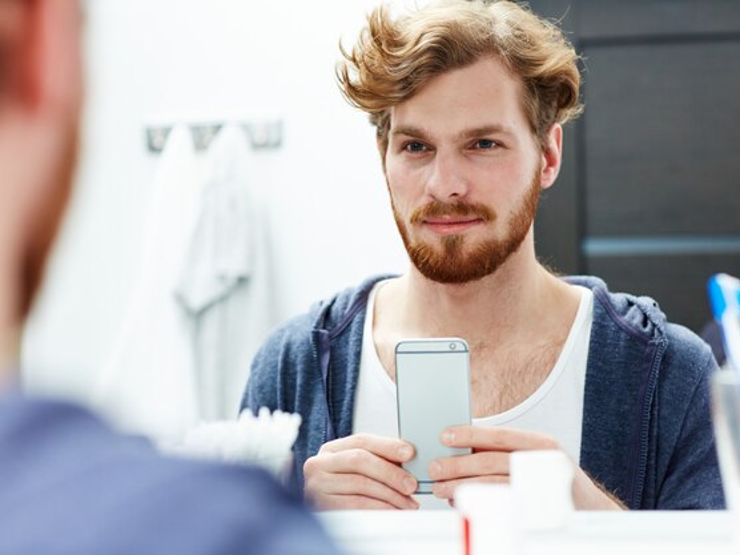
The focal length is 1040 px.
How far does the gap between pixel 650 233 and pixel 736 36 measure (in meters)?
0.40

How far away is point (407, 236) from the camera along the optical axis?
1336 millimetres

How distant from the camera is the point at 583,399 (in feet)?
4.11

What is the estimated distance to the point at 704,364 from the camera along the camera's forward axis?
4.23 feet

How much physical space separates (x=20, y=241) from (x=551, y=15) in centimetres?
185

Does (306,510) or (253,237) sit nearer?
(306,510)

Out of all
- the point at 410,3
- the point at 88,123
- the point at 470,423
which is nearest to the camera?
the point at 88,123

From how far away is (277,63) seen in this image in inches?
81.7

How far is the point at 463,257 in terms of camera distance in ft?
4.33

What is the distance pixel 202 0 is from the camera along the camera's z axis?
212cm

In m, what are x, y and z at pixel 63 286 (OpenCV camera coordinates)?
(-0.64, 0.02, 2.18)

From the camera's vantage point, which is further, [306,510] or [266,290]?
[266,290]

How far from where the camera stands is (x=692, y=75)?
6.55 feet

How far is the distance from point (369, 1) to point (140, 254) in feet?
2.28

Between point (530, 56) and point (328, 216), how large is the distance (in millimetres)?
767

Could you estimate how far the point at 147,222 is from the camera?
6.80 feet

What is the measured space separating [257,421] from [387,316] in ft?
2.04

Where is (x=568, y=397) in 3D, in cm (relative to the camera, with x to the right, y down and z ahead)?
(24, 14, 126)

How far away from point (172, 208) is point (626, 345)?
1.06 meters

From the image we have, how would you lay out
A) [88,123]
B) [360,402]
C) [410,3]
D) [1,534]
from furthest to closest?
[410,3], [360,402], [88,123], [1,534]

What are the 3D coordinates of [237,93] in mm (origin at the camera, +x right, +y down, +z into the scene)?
(-266, -369, 2090)

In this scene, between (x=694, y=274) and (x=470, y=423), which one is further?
(x=694, y=274)

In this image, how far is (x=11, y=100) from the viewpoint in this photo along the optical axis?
0.89ft
